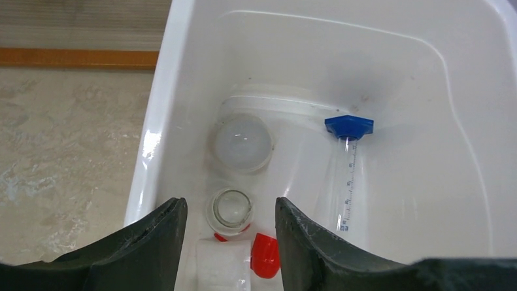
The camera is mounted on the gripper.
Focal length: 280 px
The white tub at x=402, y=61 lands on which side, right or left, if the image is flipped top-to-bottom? right
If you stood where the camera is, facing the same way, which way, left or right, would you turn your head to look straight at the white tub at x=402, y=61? right
